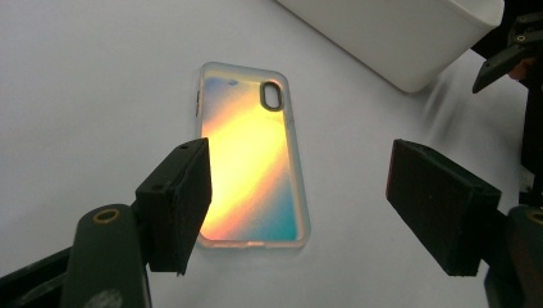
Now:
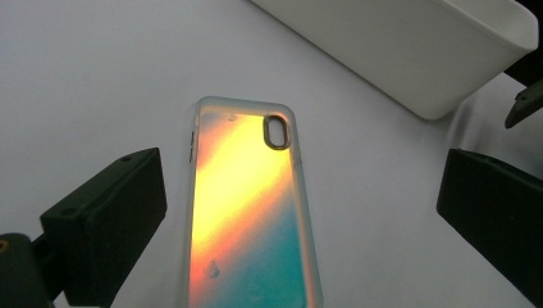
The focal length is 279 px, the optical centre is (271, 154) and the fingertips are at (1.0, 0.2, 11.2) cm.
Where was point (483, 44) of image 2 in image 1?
[455, 21]
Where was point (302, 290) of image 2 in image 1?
[293, 222]
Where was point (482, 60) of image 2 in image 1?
[453, 37]
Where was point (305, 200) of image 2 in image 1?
[296, 153]
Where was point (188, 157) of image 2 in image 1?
[195, 112]
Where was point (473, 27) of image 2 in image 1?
[446, 5]
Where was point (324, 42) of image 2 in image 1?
[316, 20]
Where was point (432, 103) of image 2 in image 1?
[410, 77]
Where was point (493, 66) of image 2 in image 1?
[463, 42]
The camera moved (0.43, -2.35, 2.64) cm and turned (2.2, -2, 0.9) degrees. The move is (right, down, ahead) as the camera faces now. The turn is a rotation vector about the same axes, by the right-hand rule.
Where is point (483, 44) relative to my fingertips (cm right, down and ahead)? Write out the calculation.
Same point in image 1: (455, 21)
Lens distortion: small
With the camera's turn undone = (455, 21) rotated by (-2.2, 2, -0.9) degrees = (464, 28)
Parallax in x = 464 - 483 = -19 px
Pixels from centre = 464 - 271 = 193 px
Depth = (focal length * move right - pixels from centre * move ahead) / parallax = (279 * 0.43 - 193 * 2.64) / (-19) = (119.97 - 509.52) / (-19) = -389.55 / (-19) = 20.5 cm
Right of the camera ~ 15.8 cm
Down from the camera ~ -8.2 cm
From the fingertips = (right, down, depth) - fingertips = (15.8, -8.2, 20.5) - (1.0, 0.2, 11.2) = (14.8, -8.4, 9.3) cm
Between the fingers? no
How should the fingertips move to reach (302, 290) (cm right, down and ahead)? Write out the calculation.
Same point in image 1: (293, 222)
Lens distortion: small
With the camera's turn undone = (293, 222) rotated by (-2.2, 2, -0.9) degrees = (304, 233)
Parallax in y = 233 - 290 = -57 px
Pixels from centre = 233 - 154 = 79 px
Depth = (focal length * move down - pixels from centre * move ahead) / parallax = (279 * (-2.35) - 79 * 2.64) / (-57) = (-655.65 - 208.56) / (-57) = -864.21 / (-57) = 15.2 cm
Right of the camera = (x - centre x) * depth / focal length = (302 - 271) * 15.2 / 279 = 1.7 cm
Down from the camera = (y - centre y) * depth / focal length = (290 - 154) * 15.2 / 279 = 7.4 cm
From the fingertips = (right, down, depth) - fingertips = (1.7, 7.4, 15.2) - (1.0, 0.2, 11.2) = (0.7, 7.2, 4.0) cm
Between the fingers? no
